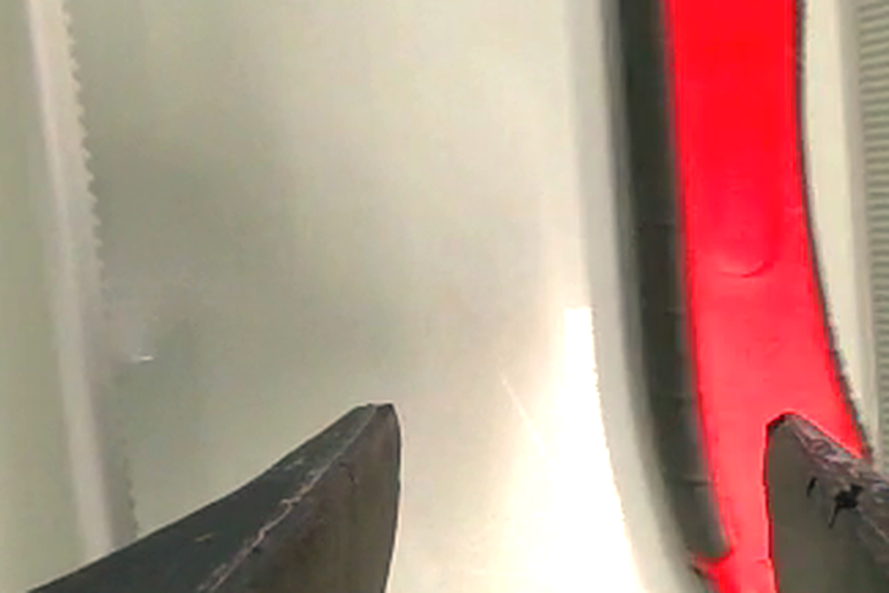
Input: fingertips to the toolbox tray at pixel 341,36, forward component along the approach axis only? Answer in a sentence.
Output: The remaining forward travel before the fingers are even with the toolbox tray at pixel 341,36 is 2.3 inches.
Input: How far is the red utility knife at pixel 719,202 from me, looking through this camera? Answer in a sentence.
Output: The depth at the red utility knife at pixel 719,202 is 7.6 inches.
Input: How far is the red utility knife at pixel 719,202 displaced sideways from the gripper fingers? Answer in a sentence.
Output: The horizontal offset in the image from the tool tip to the red utility knife at pixel 719,202 is 1.0 inches right.
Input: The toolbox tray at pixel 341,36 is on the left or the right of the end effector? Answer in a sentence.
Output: In the photo, the toolbox tray at pixel 341,36 is found to the left of the gripper.
